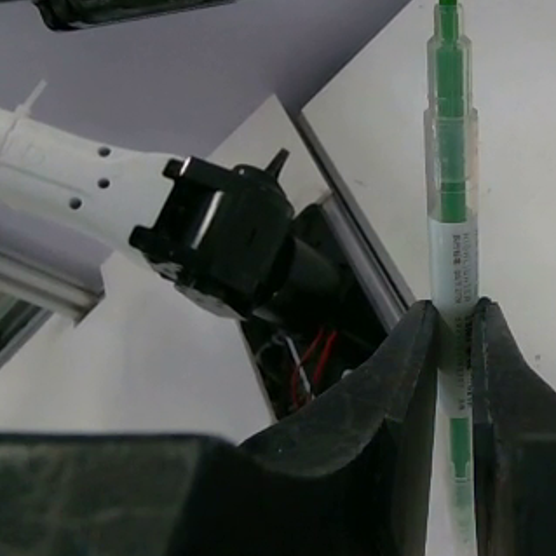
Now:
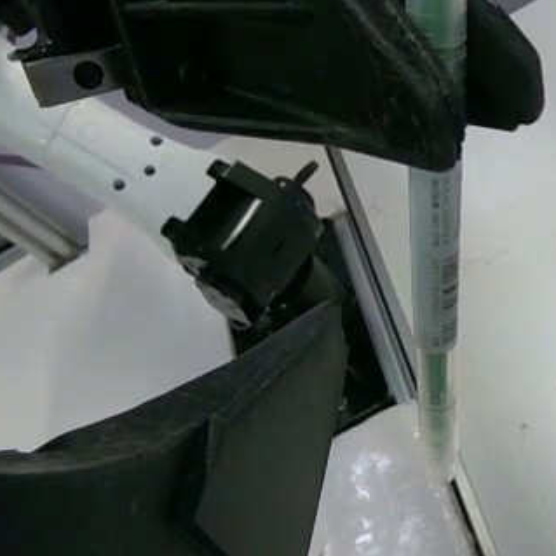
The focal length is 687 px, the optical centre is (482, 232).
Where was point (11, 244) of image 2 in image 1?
[37, 308]
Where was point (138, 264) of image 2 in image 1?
[152, 295]
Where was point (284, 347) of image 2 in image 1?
on the gripper
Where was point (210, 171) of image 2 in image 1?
[166, 173]
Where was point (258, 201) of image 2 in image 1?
[220, 193]
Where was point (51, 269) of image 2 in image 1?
[76, 321]
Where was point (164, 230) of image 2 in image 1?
[132, 241]
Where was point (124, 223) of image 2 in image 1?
[133, 261]
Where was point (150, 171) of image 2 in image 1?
[105, 184]
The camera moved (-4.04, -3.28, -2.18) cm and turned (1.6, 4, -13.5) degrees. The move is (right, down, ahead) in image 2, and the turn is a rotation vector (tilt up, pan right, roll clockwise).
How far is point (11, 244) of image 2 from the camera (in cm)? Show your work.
Same point in image 1: (37, 308)
Lens distortion: too large to triangulate
Estimated depth ≈ 77.4 cm
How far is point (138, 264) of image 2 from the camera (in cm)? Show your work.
Same point in image 1: (152, 295)
Lens distortion: small
With the camera's turn undone = (152, 295) rotated by (-1.6, -4, 13.5) degrees = (82, 229)
Shift in x = 82 − 138 = -56 px
Pixels from centre = 82 − 482 = -400 px
Depth = (focal length × move right − pixels from centre × move ahead) ÷ shift = (687 × (-4.04) − (-400) × (-2.18)) ÷ (-56) = (-2775.48 − 872) ÷ (-56) = -3647.48 ÷ (-56) = 65.1 cm
